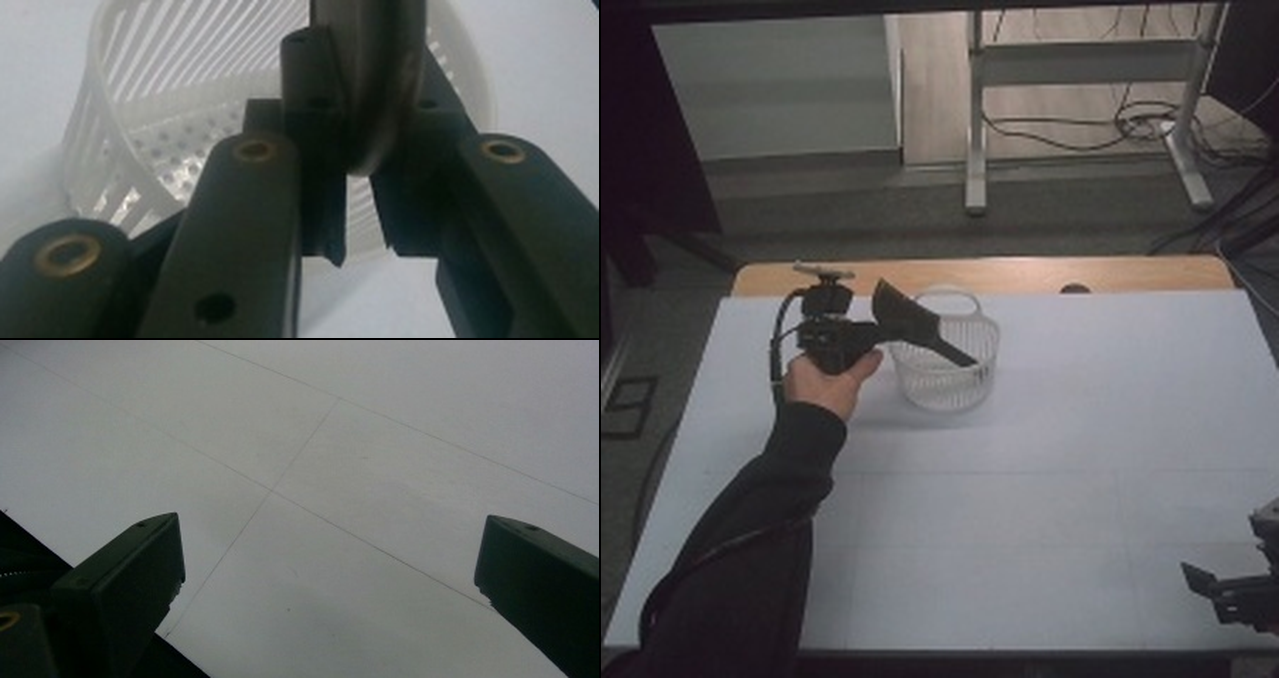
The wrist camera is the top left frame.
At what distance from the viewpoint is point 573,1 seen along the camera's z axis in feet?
1.57

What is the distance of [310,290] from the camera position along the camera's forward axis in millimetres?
233

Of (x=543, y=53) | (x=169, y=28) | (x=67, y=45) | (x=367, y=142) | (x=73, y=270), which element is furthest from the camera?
(x=543, y=53)

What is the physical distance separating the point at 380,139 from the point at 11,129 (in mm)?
162

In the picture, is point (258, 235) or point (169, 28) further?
point (169, 28)

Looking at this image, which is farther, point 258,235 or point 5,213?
point 5,213

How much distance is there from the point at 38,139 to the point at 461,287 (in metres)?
0.17

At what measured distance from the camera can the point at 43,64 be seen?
0.691 ft

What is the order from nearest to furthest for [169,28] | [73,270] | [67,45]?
[73,270] < [169,28] < [67,45]

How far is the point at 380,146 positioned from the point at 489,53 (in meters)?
0.32

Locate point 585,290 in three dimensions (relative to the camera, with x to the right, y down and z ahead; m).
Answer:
(0.030, 0.013, 0.057)

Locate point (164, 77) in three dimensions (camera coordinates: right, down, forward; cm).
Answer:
(-5.2, -3.5, 20.6)

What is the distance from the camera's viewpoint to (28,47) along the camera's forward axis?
0.21 m

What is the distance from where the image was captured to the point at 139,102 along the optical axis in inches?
8.41

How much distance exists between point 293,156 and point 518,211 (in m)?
0.03

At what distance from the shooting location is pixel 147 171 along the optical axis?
4.74 inches

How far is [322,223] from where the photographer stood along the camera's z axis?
9.0 cm

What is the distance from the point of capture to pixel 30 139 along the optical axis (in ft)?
0.65

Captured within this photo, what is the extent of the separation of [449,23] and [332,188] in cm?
13.6

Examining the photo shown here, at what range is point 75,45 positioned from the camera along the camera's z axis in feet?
0.72

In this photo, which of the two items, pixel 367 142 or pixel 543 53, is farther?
pixel 543 53

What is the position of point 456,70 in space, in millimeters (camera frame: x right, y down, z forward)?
(60, -38, 200)

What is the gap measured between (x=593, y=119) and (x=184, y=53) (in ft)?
1.14
